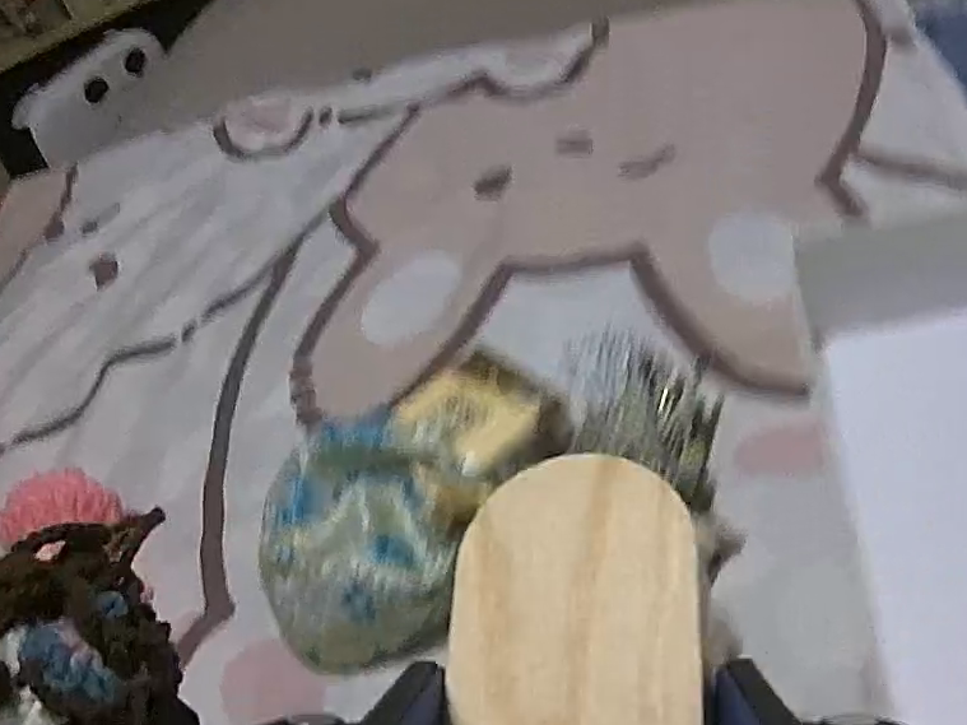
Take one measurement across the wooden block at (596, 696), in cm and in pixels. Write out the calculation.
Actual size: about 3.5 cm
Opposite edges: (448, 692), (702, 699)
Size in pixels = sqrt((702 - 448)^2 + (699 - 692)^2) = 254 px
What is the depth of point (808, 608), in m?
0.301
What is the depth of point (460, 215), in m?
0.497
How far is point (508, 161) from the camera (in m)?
0.522
